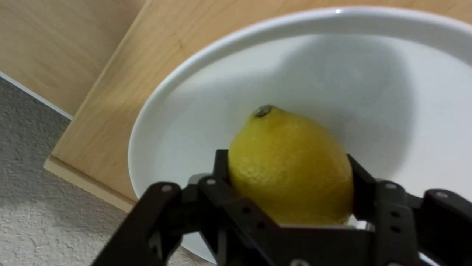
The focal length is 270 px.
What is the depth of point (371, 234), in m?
0.093
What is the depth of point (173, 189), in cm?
11.3
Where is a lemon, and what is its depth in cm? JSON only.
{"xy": [291, 177], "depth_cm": 12.5}
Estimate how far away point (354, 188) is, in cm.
13.9
